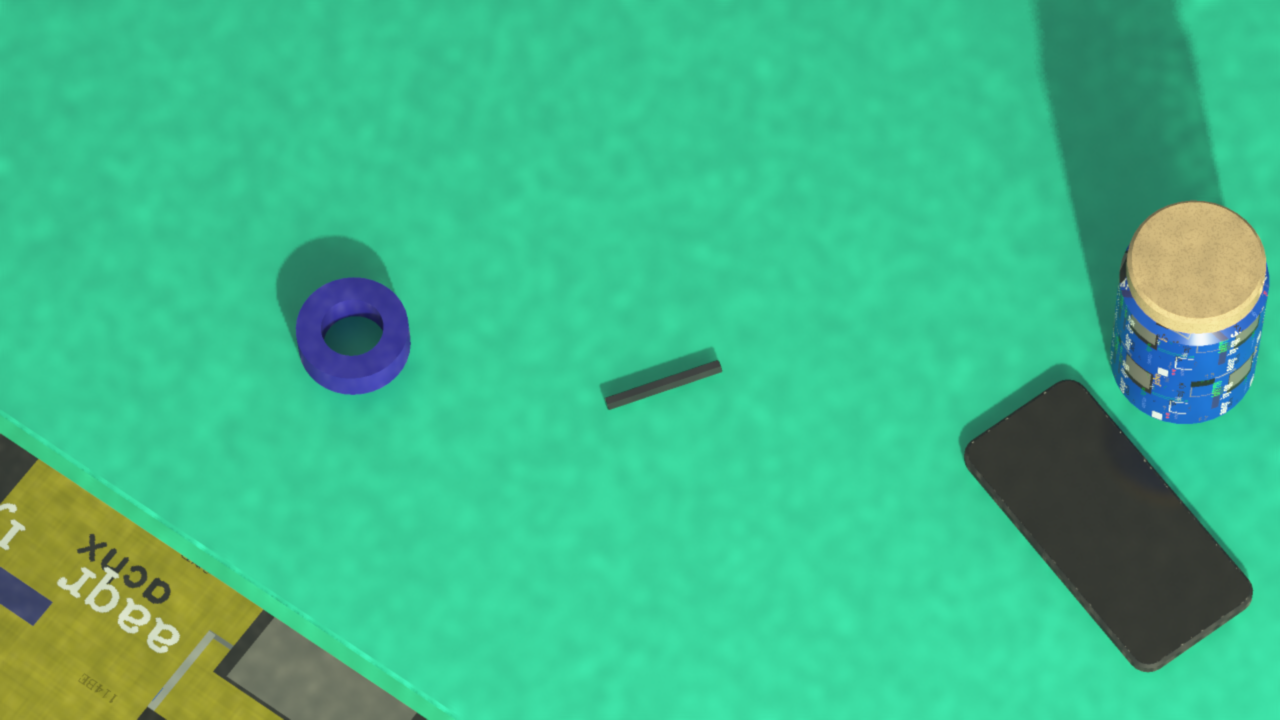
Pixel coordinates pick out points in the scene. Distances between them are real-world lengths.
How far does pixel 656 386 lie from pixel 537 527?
97 mm

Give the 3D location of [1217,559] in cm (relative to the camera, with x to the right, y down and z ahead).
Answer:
(28.9, 10.0, 293.7)

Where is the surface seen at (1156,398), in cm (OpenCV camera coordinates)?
(26.0, 1.9, 295.5)

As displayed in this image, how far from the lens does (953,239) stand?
3.03 metres

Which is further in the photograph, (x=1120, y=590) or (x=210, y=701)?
(x=210, y=701)

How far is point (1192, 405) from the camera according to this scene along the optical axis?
9.690ft

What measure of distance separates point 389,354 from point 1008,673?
1.163 ft

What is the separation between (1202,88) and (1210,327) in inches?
8.74

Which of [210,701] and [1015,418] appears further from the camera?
[210,701]

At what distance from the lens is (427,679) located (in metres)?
2.93

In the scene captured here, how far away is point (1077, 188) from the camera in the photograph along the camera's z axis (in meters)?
3.04

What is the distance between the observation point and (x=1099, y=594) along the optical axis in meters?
2.93

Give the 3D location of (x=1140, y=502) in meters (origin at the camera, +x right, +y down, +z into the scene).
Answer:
(0.251, 0.072, 2.952)

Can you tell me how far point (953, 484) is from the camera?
296.8 cm

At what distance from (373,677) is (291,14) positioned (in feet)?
1.23

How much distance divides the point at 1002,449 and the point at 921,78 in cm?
22.2

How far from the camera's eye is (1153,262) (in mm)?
2891

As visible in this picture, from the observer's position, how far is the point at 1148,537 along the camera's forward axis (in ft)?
9.66

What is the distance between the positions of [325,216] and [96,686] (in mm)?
856

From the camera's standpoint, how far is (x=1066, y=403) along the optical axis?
297.7 centimetres
